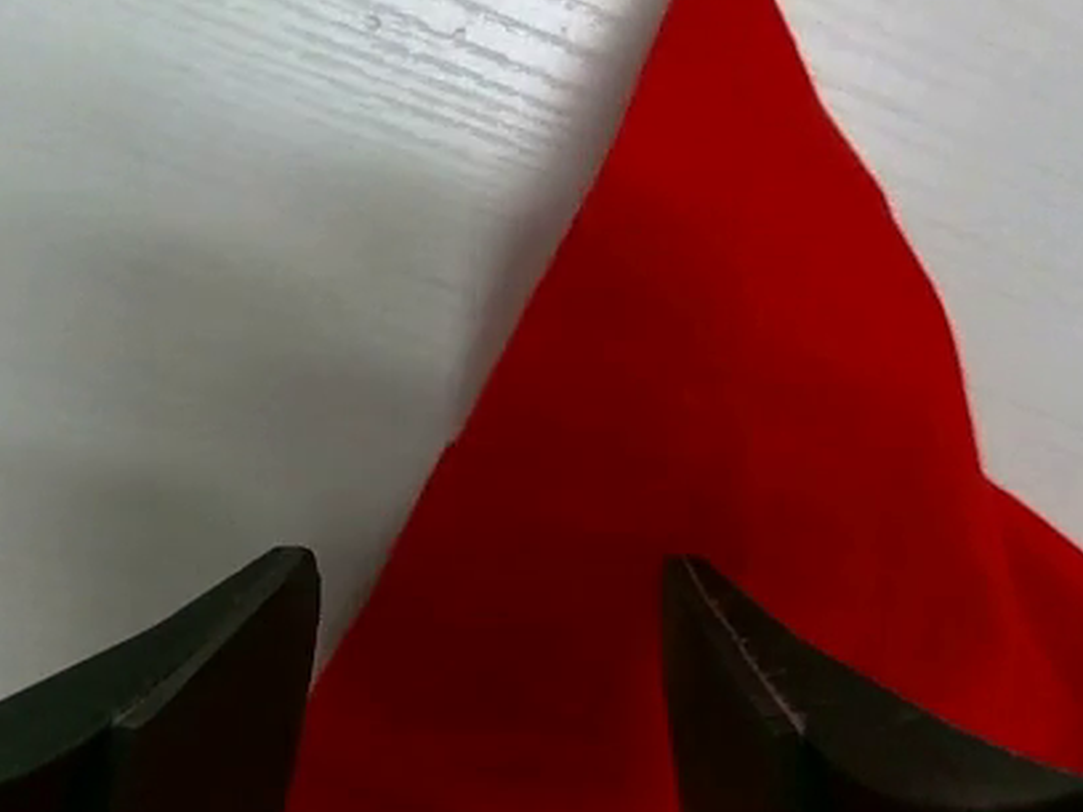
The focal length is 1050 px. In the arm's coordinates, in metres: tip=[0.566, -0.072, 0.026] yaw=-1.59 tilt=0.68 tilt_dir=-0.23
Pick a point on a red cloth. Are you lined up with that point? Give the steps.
Red cloth: at (727, 382)
Spot straight below the gripper: (476, 558)
Error right in the picture: about 0.037 m
Error up in the picture: about 0.027 m
Picture right, in the arm's axes = (cos(yaw), sin(yaw)) = (cos(-1.59), sin(-1.59)) = (-0.019, -1.000)
Picture up, in the arm's axes = (-sin(yaw), cos(yaw)) = (1.000, -0.019)
Move = error right * picture right + error up * picture up = 0.037 * (-0.019, -1.000) + 0.027 * (1.000, -0.019) = (0.026, -0.038) m
Target = tip + move = (0.566, -0.072) + (0.026, -0.038) = (0.592, -0.110) m
Distance to move = sqrt(0.026^2 + (-0.038)^2) = 0.046 m
Lined up (within 0.02 m)? 0.046 >= 0.02, so no
